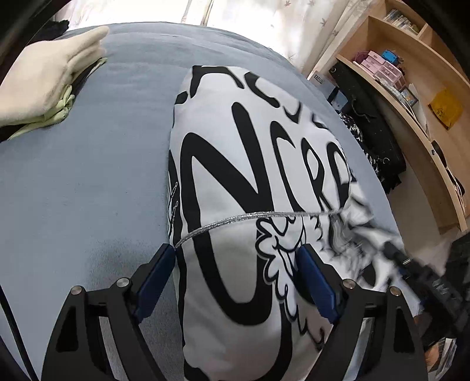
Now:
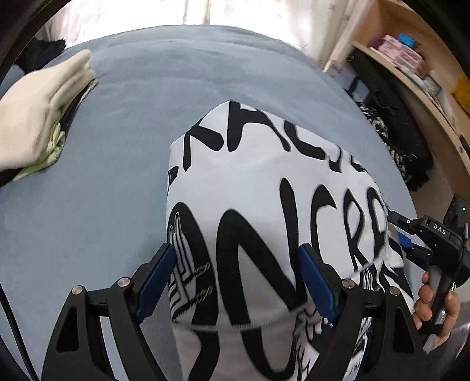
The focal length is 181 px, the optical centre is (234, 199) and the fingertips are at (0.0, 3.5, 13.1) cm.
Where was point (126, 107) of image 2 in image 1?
[136, 82]
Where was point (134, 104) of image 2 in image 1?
[143, 81]
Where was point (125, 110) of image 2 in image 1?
[135, 84]
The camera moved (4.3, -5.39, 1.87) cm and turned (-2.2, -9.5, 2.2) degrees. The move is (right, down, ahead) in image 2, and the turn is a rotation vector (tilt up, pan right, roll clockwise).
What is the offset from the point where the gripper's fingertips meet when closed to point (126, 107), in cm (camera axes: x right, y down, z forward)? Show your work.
Same point in image 1: (136, 82)
Lens distortion: significant, but it mostly cancels in the depth
Corrected for the turn = (136, 82) rotated by (2.2, 9.5, -2.2) degrees = (166, 84)
Parallax in x = 166 - 126 = 40 px
Pixels from centre = 166 - 234 = -68 px
Depth = (focal length × move right - pixels from centre × move ahead) / parallax = (181 × 4.3 - (-68) × 1.87) / 40 = (778.3 - (-127.16)) / 40 = 905.46 / 40 = 22.6 cm
Right of the camera ≈ -17.3 cm
Down from the camera ≈ -14.8 cm
Offset = (right, down, depth) - fingertips = (-17.3, -14.8, 22.6) - (0.0, 3.5, 13.1) = (-17.3, -18.3, 9.5) cm
Between the fingers? no
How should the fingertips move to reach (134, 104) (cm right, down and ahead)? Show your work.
Same point in image 1: (143, 81)
Lens distortion: significant, but it mostly cancels in the depth
Corrected for the turn = (143, 81) rotated by (2.2, 9.5, -2.2) degrees = (172, 82)
Parallax in x = 172 - 134 = 38 px
Pixels from centre = 172 - 234 = -62 px
Depth = (focal length × move right - pixels from centre × move ahead) / parallax = (181 × 4.3 - (-62) × 1.87) / 38 = (778.3 - (-115.94)) / 38 = 894.24 / 38 = 23.5 cm
Right of the camera ≈ -16.6 cm
Down from the camera ≈ -15.7 cm
Offset = (right, down, depth) - fingertips = (-16.6, -15.7, 23.5) - (0.0, 3.5, 13.1) = (-16.6, -19.2, 10.4) cm
Between the fingers? no
